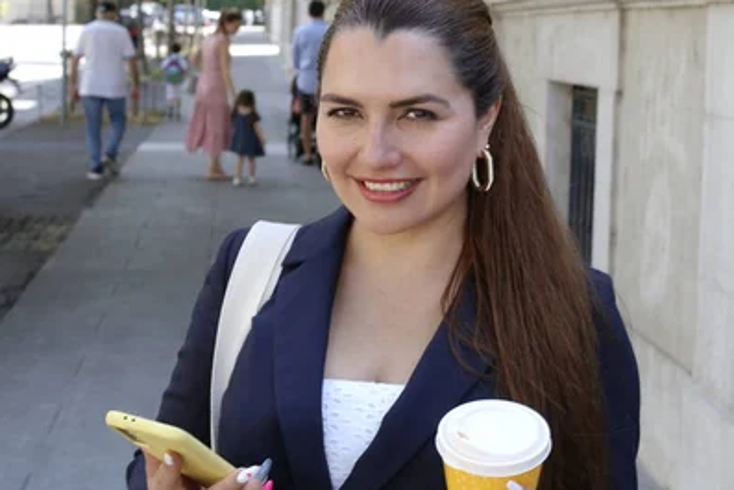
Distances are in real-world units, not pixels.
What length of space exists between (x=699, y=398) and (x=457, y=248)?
11.4 ft

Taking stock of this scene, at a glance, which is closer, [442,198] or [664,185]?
[442,198]

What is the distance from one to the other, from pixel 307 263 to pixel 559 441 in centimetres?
48

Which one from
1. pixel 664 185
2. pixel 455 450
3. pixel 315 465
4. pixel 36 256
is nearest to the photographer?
pixel 455 450

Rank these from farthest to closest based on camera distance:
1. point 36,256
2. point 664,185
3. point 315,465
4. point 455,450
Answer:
point 36,256, point 664,185, point 315,465, point 455,450

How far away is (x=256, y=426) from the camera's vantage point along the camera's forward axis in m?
2.43

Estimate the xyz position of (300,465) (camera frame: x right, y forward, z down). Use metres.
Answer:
(-0.10, 2.39, 0.32)

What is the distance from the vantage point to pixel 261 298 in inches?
99.9

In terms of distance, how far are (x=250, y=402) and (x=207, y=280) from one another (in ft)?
0.78

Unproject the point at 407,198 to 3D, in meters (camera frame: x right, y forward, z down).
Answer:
(0.06, 2.42, -0.07)

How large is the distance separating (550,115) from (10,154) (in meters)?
13.4

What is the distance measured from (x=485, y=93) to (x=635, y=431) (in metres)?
0.55

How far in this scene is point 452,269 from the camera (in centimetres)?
254

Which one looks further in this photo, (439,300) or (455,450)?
(439,300)

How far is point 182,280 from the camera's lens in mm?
11379

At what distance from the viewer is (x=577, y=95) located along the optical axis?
345 inches

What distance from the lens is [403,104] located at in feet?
7.80

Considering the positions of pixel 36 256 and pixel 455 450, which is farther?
pixel 36 256

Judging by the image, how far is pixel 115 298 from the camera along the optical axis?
10.7 metres

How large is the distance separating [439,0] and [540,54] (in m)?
6.85

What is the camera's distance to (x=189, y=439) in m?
2.18

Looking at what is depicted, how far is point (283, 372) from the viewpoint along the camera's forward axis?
2.45 m

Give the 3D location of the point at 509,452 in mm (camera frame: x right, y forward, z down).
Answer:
(171, 1992, 249)
